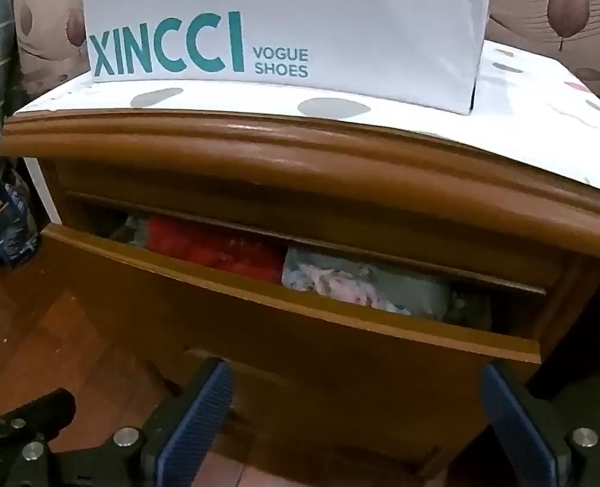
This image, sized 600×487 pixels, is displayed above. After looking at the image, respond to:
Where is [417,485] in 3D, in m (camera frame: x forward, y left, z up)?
(0.412, -0.154, -0.343)

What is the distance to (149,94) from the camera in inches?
7.53

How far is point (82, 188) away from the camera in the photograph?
272 millimetres

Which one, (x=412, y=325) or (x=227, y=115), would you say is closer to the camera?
(x=227, y=115)

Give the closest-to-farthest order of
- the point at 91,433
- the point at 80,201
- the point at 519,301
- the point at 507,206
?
the point at 507,206, the point at 519,301, the point at 80,201, the point at 91,433

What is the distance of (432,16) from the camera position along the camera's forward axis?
0.431ft

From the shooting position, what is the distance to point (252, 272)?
24.6cm

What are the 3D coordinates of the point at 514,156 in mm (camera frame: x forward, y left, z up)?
(119, -80, 35)

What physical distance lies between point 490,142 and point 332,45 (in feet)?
0.29

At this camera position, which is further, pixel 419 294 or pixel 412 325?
pixel 419 294

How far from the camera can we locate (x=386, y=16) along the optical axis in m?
0.14

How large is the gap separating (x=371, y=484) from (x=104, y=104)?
52.6cm

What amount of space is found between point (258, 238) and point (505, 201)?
0.16 meters

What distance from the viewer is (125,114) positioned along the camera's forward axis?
6.97 inches

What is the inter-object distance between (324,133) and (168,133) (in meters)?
0.08

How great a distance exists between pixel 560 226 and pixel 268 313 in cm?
16.2

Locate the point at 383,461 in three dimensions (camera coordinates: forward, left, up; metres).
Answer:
(0.445, -0.110, -0.312)

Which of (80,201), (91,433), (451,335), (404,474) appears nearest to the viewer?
(451,335)

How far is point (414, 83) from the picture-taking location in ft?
0.51

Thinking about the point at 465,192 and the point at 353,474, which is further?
the point at 353,474

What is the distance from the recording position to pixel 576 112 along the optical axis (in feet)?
0.60

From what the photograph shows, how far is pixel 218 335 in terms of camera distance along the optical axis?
261 millimetres

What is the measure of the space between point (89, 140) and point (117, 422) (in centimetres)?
52.2
